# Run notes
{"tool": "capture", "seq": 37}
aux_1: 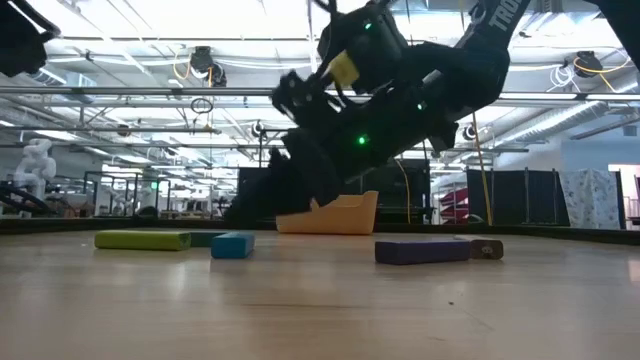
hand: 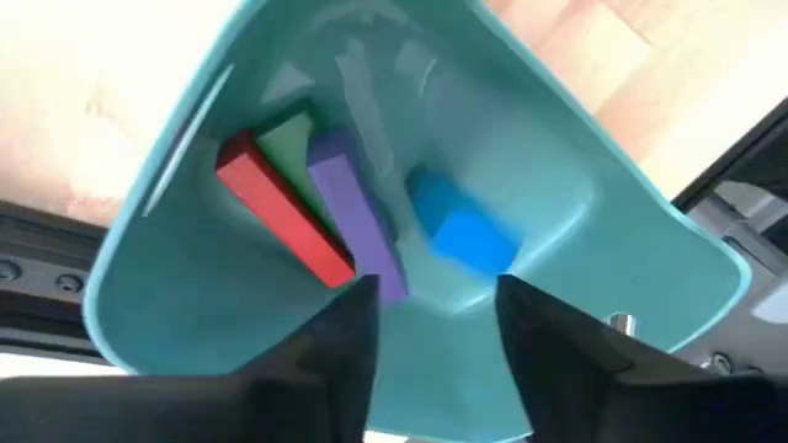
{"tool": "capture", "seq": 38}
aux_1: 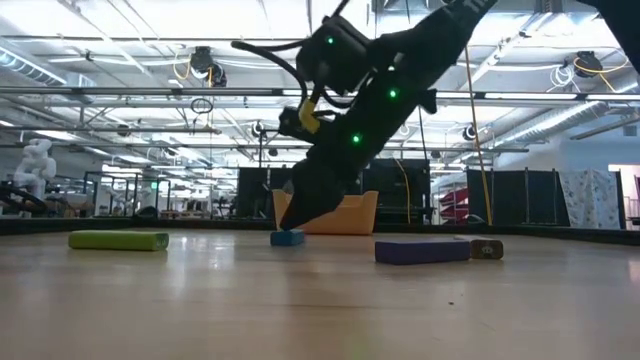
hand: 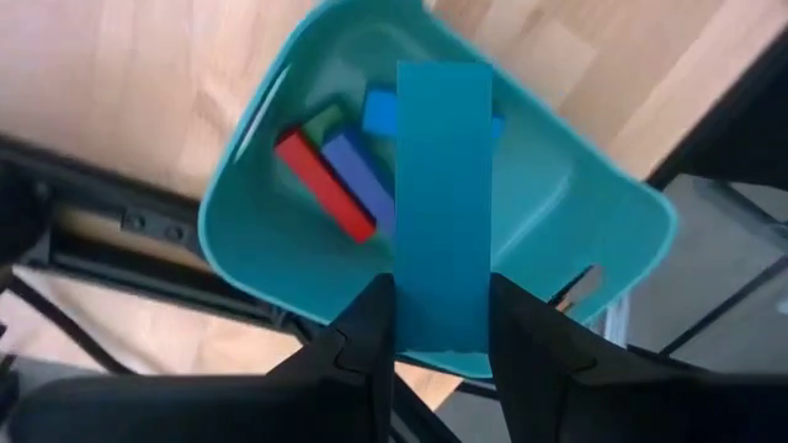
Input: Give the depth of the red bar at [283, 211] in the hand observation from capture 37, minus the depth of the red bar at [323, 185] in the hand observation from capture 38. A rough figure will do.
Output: -6 cm
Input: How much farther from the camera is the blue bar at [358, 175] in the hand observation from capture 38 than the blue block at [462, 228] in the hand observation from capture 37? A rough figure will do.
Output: 3 cm
